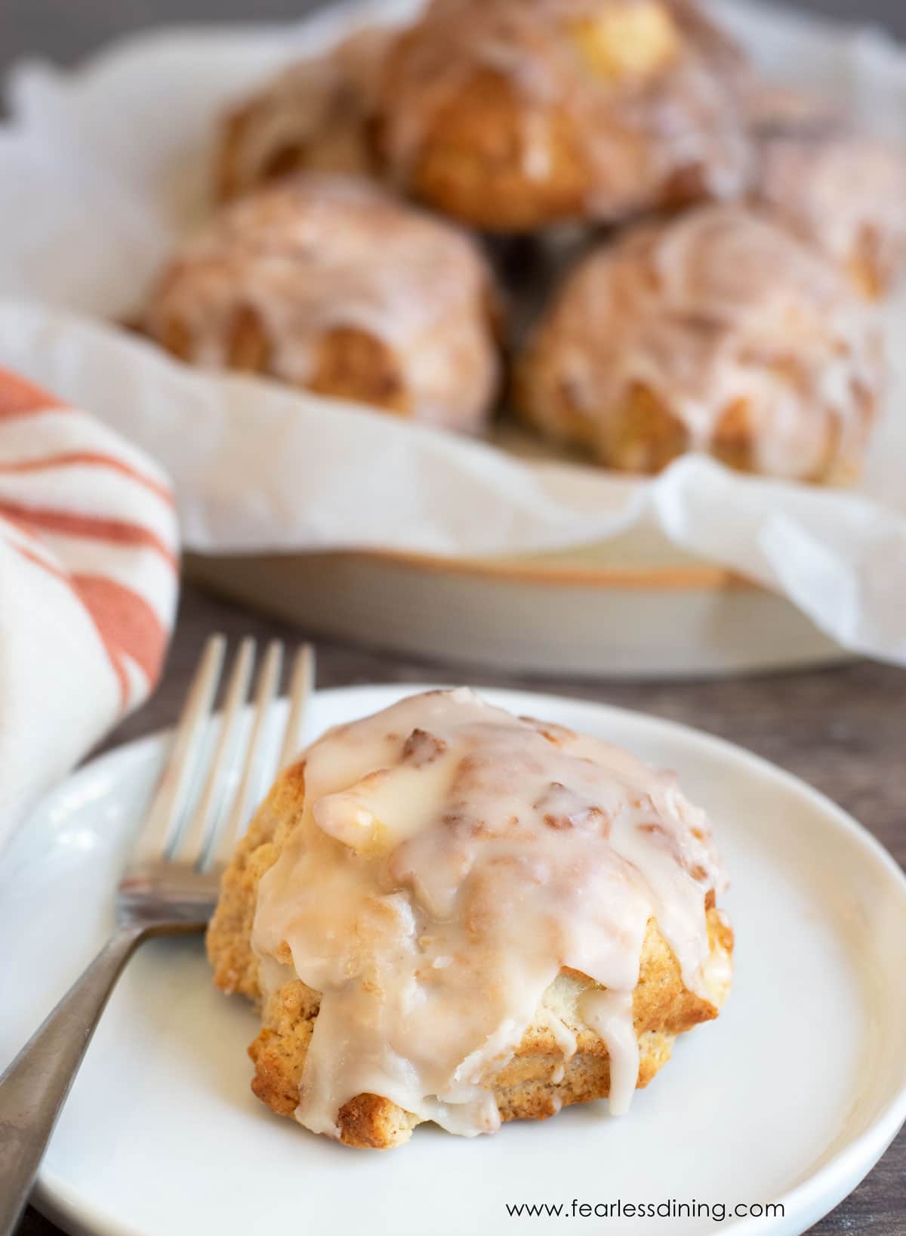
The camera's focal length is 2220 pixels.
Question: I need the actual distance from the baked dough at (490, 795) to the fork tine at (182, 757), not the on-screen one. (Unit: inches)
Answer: Roughly 3.5 in in a straight line.

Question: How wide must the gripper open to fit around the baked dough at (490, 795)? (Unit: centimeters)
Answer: It's about 8.0 cm across.

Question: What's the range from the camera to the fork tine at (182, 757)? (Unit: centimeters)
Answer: I'd say 41.3 cm.

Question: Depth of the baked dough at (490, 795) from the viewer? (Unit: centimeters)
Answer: Roughly 34.4 cm.

